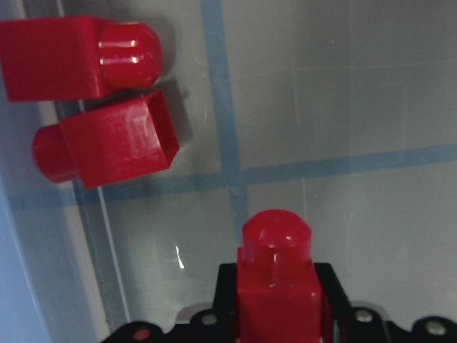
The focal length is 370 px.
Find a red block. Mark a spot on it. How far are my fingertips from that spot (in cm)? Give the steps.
Where the fingertips would meet: pixel (275, 286), depth ≈ 16.0 cm
Red block: pixel (79, 57), depth ≈ 14.1 cm
Forward = object depth - fingertip depth = 14.1 - 16.0 = -1.9 cm
Right of the fingertips ≈ -7.6 cm
Down from the fingertips ≈ -9.4 cm
Straight-line distance = √(forward² + right² + down²) = √((-1.9)² + (-7.6)² + (-9.4)²) = 12.2 cm
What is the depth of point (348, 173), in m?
0.203
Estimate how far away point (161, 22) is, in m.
0.175
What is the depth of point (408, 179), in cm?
20.6
